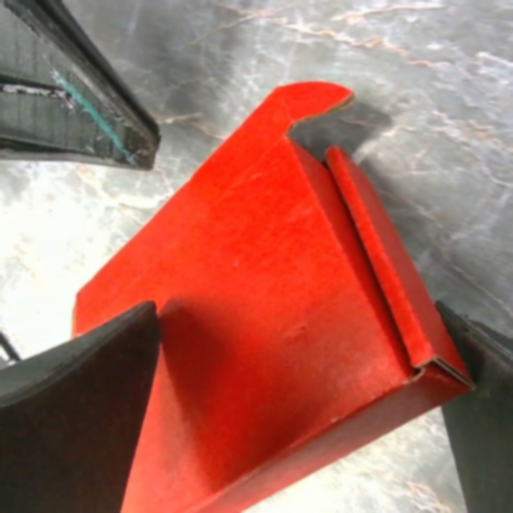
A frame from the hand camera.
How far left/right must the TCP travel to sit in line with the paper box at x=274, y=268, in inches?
left: 0.2 inches
